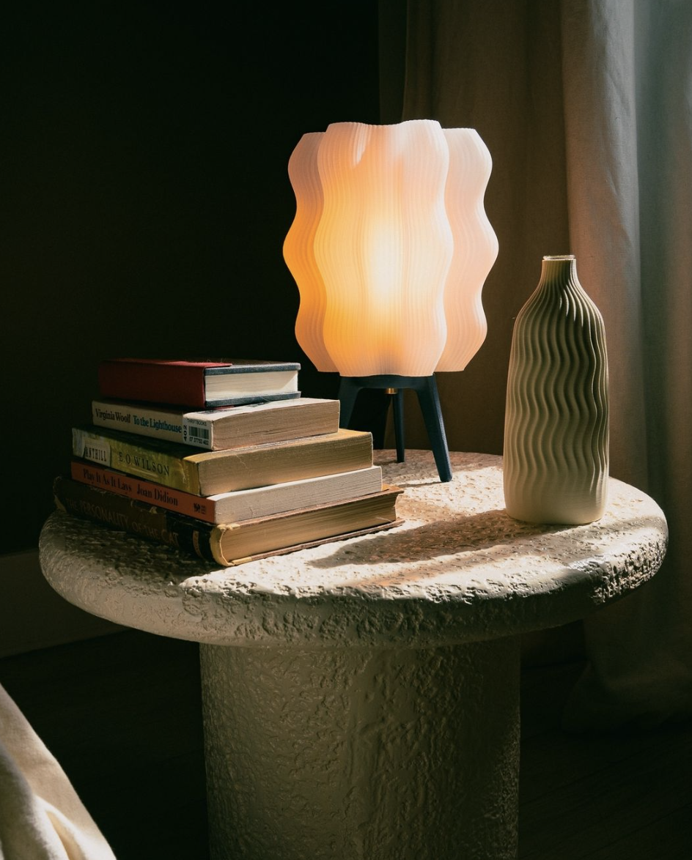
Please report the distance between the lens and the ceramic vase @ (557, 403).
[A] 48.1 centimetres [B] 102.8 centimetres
B
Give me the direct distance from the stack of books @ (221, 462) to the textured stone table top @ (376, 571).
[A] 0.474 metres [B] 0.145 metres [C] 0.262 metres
B
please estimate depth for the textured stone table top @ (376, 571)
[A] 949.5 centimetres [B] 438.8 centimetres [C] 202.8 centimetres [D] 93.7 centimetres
D
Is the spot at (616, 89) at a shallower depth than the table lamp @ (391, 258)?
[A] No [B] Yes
A
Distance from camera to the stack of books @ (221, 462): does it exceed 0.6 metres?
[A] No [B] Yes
B
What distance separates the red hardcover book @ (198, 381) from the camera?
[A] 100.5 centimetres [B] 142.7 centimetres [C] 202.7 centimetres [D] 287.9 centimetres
A
